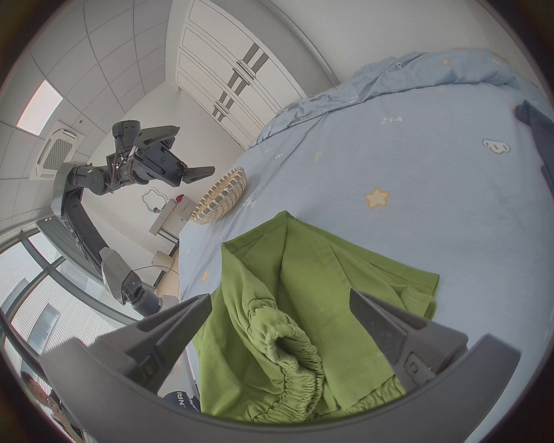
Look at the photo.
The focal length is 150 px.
The distance from the camera to the spot at pixel 308,205 is 27.0 cm.
The z-distance from the camera to the spot at pixel 303,275 is 16.7 cm.
The spot at pixel 179,106 has a depth from the camera of 186.0 cm.
In the depth comparison of the spot at pixel 340,198 and the spot at pixel 374,276, the closer one is the spot at pixel 374,276.
The estimated distance from the spot at pixel 308,205 to the spot at pixel 356,152 is 15.4 cm.
The distance from the camera to the spot at pixel 230,112 minus the distance to the spot at pixel 356,152 comes out to 139.8 cm.
Measured point to point, the spot at pixel 230,112 and the spot at pixel 179,106 are 118.4 cm apart.
A straight line from the spot at pixel 303,275 to the spot at pixel 374,276 would be 7.7 cm long.
